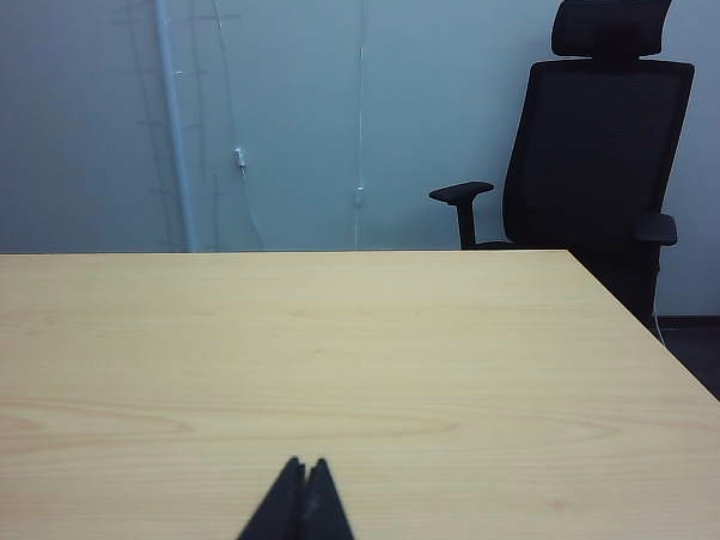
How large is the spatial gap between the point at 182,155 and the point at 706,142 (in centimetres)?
177.8

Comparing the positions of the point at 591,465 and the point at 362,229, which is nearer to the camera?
the point at 591,465

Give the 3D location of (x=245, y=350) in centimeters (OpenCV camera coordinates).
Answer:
(-10.4, 7.3, 49.4)

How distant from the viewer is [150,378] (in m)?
0.454

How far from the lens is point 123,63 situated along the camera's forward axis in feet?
5.782

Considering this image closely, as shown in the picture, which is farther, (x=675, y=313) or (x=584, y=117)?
(x=675, y=313)

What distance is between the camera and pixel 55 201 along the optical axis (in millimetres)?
1936

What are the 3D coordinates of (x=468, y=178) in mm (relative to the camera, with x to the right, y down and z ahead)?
(376, -318, 1892)

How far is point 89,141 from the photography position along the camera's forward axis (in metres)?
1.857

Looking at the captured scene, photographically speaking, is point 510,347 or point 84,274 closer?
point 510,347

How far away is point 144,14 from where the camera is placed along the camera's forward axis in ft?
5.585

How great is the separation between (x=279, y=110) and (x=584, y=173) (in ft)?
3.208

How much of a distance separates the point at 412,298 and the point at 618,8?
1227 millimetres

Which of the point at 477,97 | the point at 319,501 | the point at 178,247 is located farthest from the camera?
the point at 178,247

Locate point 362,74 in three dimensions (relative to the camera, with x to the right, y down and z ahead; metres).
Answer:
(0.010, -0.634, 1.767)

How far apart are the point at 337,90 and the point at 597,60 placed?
0.779 metres

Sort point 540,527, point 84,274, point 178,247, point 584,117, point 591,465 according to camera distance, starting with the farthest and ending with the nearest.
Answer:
1. point 178,247
2. point 584,117
3. point 84,274
4. point 591,465
5. point 540,527

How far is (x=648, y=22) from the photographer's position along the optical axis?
1.373 m

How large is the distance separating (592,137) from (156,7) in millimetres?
1367

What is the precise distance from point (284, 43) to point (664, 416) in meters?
1.633

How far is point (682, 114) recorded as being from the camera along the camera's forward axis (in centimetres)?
139.1

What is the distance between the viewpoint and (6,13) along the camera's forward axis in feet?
5.576

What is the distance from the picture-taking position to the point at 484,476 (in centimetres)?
34.5
